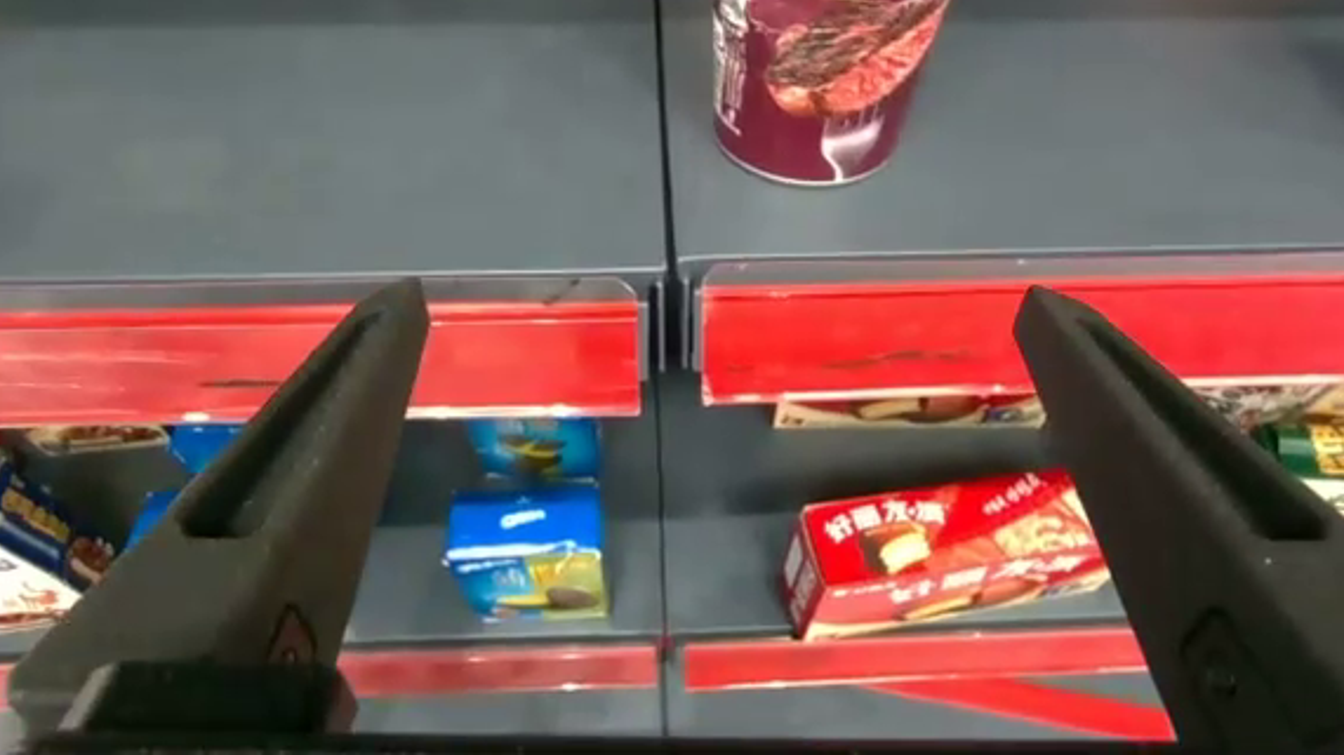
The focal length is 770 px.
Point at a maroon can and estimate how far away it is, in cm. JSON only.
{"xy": [832, 38], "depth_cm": 21.4}
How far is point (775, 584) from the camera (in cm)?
55.7
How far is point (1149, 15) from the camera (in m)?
0.308
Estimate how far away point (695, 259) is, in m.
0.237
